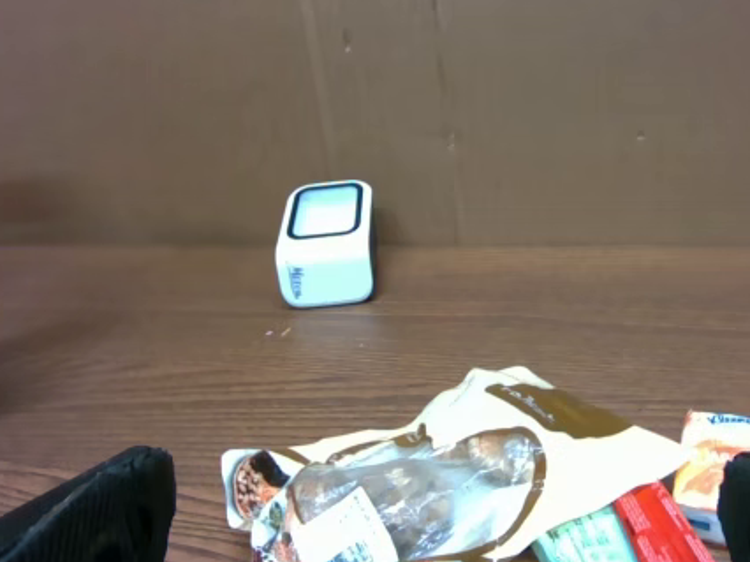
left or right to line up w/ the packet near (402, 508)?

Left.

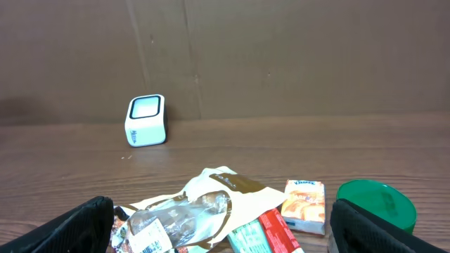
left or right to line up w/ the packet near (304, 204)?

Right.

